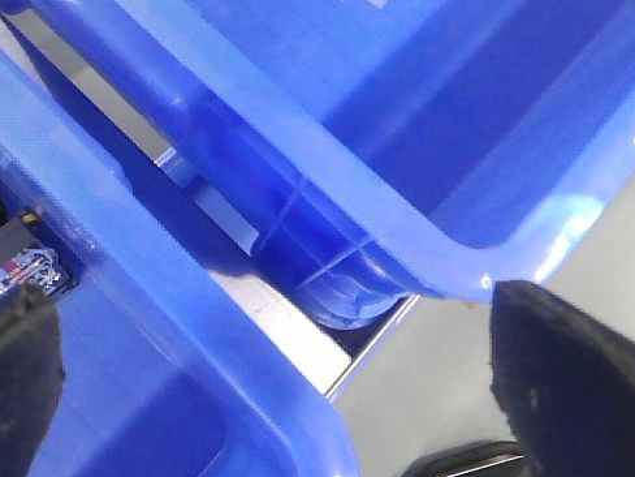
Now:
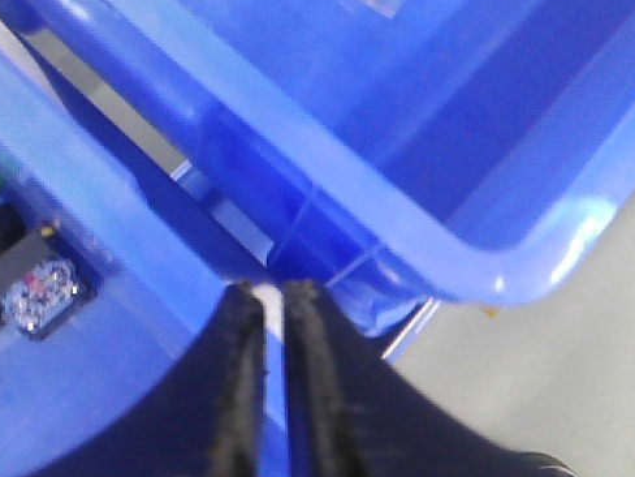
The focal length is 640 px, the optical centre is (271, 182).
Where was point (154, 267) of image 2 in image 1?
[139, 258]
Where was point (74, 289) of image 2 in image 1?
[56, 278]
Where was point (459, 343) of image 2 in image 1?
[439, 332]
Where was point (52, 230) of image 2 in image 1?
[35, 216]
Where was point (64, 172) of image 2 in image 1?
[48, 159]
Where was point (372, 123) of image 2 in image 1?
[360, 113]
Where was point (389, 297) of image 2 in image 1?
[373, 291]
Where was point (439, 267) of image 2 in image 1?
[426, 262]
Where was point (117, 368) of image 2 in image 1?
[99, 356]
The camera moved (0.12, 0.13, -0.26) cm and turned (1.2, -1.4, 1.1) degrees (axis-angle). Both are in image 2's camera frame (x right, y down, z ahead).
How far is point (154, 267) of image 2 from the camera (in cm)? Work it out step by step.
Same point in image 1: (139, 258)
Lens distortion: small
With the camera's turn undone = (139, 258) rotated by (-1.2, 1.4, -1.1) degrees = (156, 274)
Shift in y = 274 − 267 = 7 px, too small to triangulate
Depth by eye ≈ 17.0 cm
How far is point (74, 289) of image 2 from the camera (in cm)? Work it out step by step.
Same point in image 1: (56, 278)
Lens distortion: small
With the camera's turn undone = (56, 278) rotated by (-1.2, 1.4, -1.1) degrees = (75, 295)
Shift in y = 295 − 289 = 6 px, too small to triangulate
Depth by eye ≈ 29.4 cm
